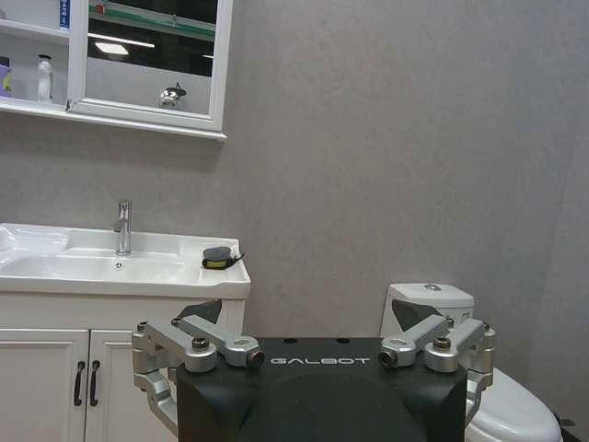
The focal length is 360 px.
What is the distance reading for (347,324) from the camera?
61.65 inches

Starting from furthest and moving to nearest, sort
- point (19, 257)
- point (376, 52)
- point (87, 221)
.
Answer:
point (376, 52) → point (87, 221) → point (19, 257)

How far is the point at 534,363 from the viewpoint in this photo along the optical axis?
178.1 centimetres

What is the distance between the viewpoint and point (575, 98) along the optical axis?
1652 mm

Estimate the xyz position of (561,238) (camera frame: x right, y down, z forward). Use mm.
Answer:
(1298, 70, 1701)

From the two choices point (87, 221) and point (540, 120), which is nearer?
point (87, 221)

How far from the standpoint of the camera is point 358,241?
4.978ft

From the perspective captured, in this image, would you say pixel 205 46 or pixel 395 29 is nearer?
pixel 205 46

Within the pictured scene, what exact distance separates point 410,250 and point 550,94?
96.2 centimetres

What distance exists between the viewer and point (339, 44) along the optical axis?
1375mm

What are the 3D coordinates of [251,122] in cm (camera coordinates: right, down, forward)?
(-14.3, -37.9, 134.6)

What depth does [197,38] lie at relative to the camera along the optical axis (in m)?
1.18

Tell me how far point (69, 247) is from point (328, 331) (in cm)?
104.9

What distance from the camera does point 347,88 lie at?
1.41 m

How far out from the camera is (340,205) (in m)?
1.48

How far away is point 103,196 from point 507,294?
1.82m

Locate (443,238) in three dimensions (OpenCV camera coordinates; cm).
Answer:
(68.5, 6.9, 160.4)

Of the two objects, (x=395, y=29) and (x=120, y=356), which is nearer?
(x=120, y=356)

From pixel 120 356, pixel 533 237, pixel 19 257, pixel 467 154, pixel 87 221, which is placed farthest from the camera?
pixel 533 237

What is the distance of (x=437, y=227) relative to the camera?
1.59 m

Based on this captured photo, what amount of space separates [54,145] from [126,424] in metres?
0.91

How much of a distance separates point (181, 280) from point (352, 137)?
0.85 m

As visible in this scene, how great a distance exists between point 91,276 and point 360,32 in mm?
1313
